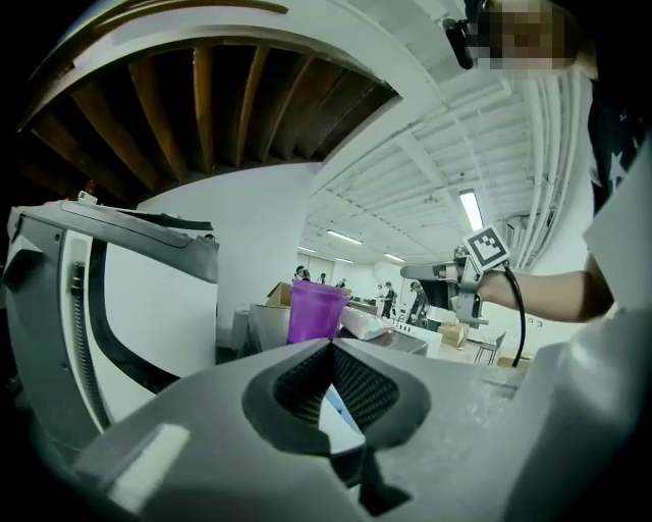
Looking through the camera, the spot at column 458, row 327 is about 3.31 meters away.
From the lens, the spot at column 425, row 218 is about 2.78 meters away.
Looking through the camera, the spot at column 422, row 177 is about 1.80 meters away.
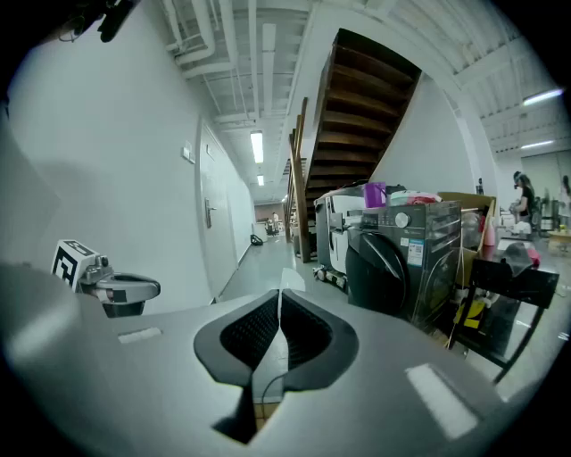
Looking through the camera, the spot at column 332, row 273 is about 1.45 meters away.
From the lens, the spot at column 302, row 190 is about 2.27 meters away.
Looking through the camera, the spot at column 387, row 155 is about 1.68 meters away.
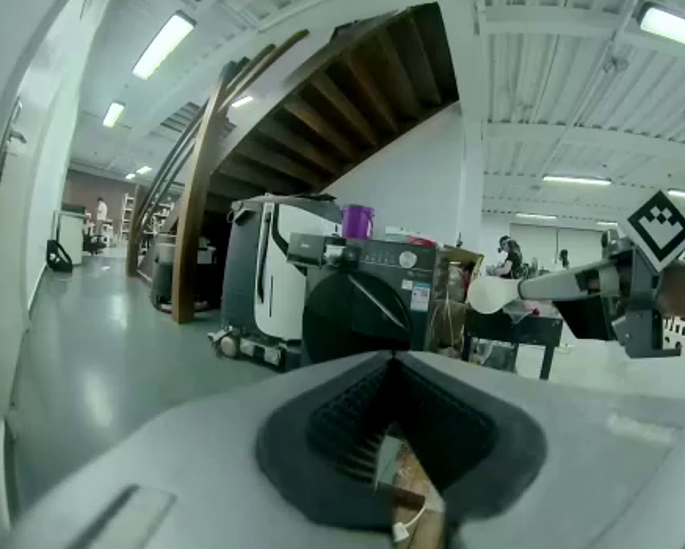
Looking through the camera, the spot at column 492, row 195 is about 3.52 meters away.
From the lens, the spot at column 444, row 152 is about 2.07 meters away.
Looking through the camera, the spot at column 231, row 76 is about 1.69 meters away.
